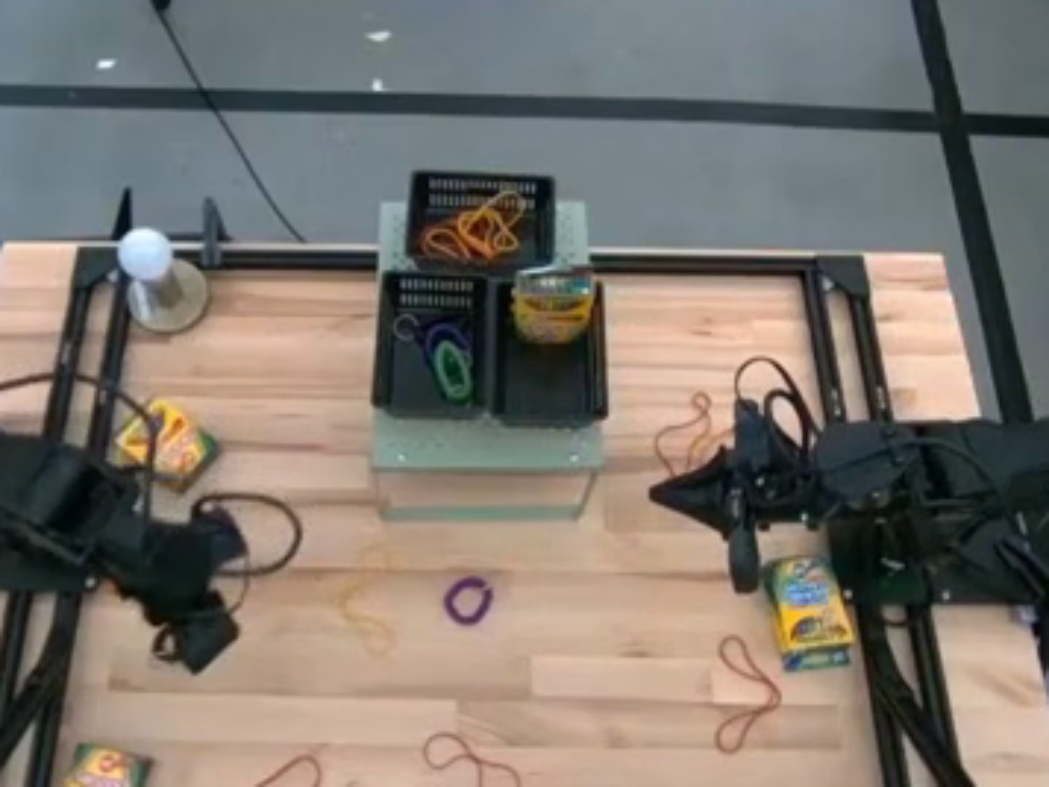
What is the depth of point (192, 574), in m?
0.75
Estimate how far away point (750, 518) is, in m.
0.82
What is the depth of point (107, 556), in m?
0.74
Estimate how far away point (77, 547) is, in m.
0.74
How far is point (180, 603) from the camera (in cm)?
83.1
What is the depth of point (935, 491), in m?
0.76
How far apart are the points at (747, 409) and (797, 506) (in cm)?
10.5
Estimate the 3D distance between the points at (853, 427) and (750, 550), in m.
0.13
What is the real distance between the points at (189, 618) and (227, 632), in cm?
5.1
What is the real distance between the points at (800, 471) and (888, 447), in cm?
9.9
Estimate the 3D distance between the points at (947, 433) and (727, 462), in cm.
17.9
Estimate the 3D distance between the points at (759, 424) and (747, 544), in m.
0.10
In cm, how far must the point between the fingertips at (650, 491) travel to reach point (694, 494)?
4.7
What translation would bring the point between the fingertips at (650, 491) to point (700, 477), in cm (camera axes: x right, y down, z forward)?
4.1, -1.6, -2.2
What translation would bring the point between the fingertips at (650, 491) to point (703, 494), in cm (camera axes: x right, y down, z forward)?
3.9, -0.1, -3.8
